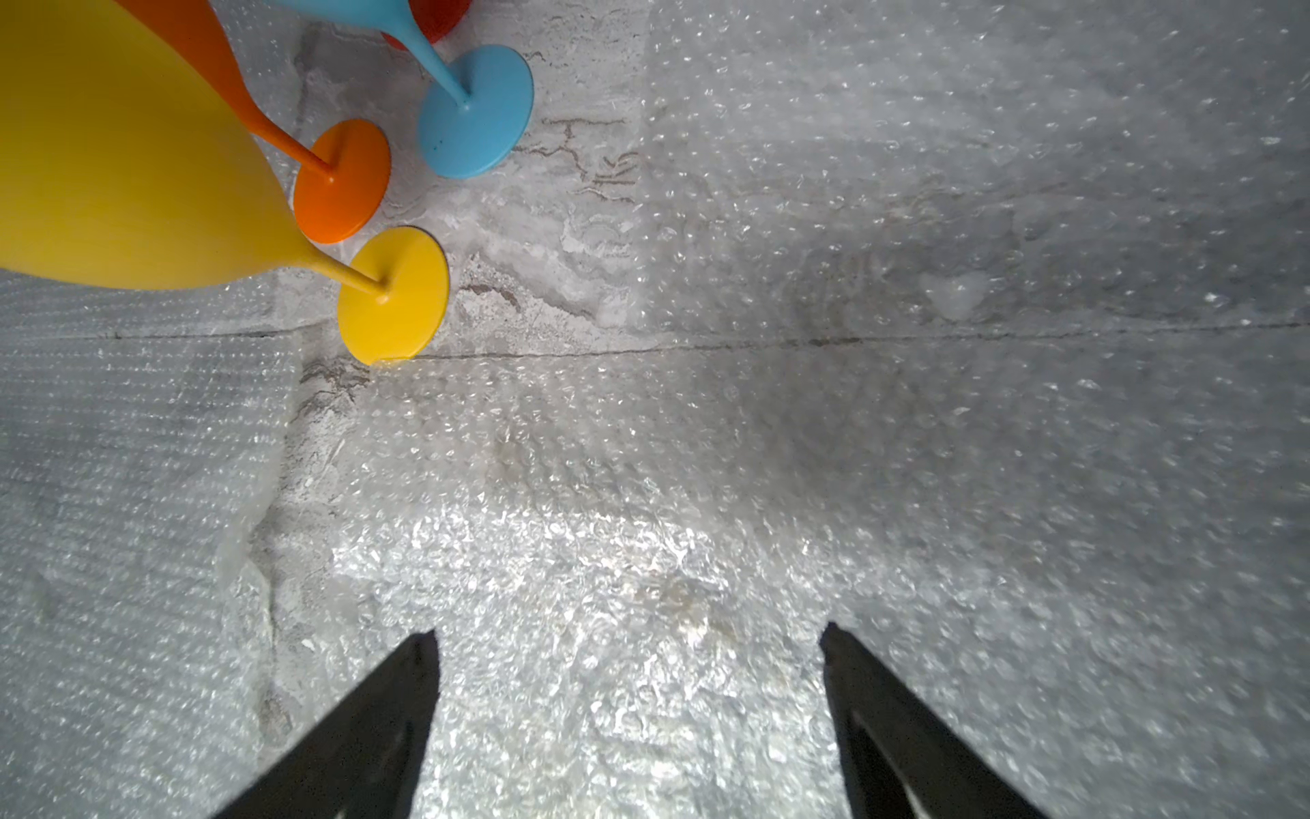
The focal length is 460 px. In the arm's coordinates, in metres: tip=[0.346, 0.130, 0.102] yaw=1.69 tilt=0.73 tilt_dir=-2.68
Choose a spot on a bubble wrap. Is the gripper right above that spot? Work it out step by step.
Bubble wrap: at (138, 428)
Spot straight below the gripper: (705, 591)
Error right in the image ≈ -0.368 m
Error up in the image ≈ 0.073 m
Image right, in the arm's axes = (cos(yaw), sin(yaw)) = (cos(1.69), sin(1.69)) = (-0.119, 0.993)
Image up, in the arm's axes = (-sin(yaw), cos(yaw)) = (-0.993, -0.119)
Move = error right * image right + error up * image up = -0.368 * (-0.119, 0.993) + 0.073 * (-0.993, -0.119) = (-0.029, -0.374) m
Goal = tip + move = (0.346, 0.130) + (-0.029, -0.374) = (0.317, -0.244) m
Distance to move = sqrt((-0.029)^2 + (-0.374)^2) = 0.375 m
Lined up (within 0.02 m)? 0.375 >= 0.02, so no
